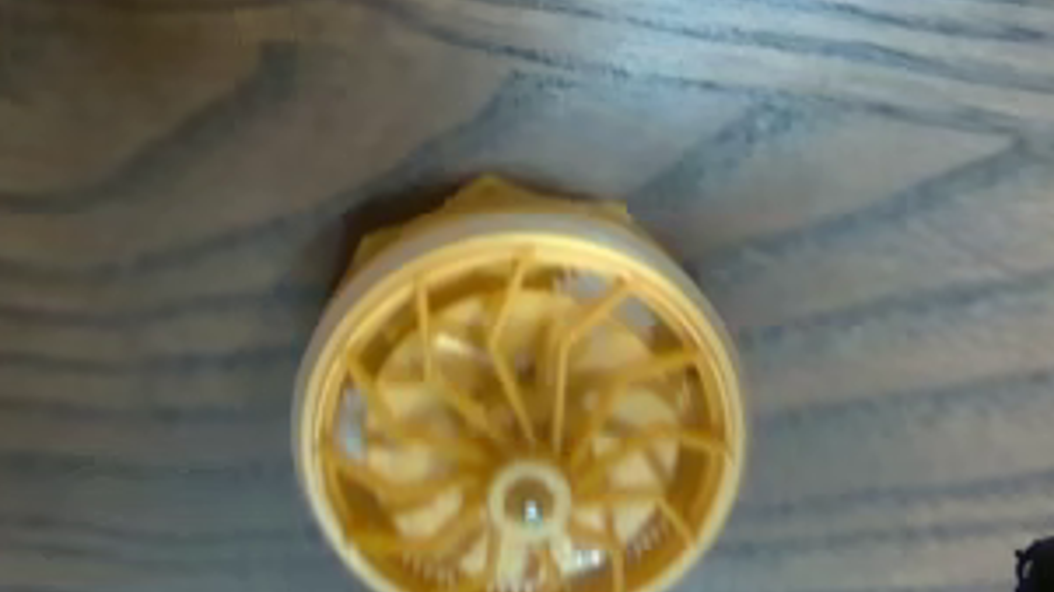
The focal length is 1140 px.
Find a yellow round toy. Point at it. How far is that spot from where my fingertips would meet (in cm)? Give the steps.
Where the fingertips would meet: at (450, 578), depth ≈ 9.5 cm
Yellow round toy: at (516, 394), depth ≈ 12.5 cm
Forward = object depth − fingertip depth = 12.5 − 9.5 = 3.0 cm
Right of the fingertips ≈ 0.7 cm
Down from the fingertips ≈ -1.0 cm
Straight-line distance = √(forward² + right² + down²) = √(3.0² + 0.7² + (-1.0)²) = 3.2 cm
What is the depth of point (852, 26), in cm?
14.1
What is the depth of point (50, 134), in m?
0.145
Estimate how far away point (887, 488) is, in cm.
15.5
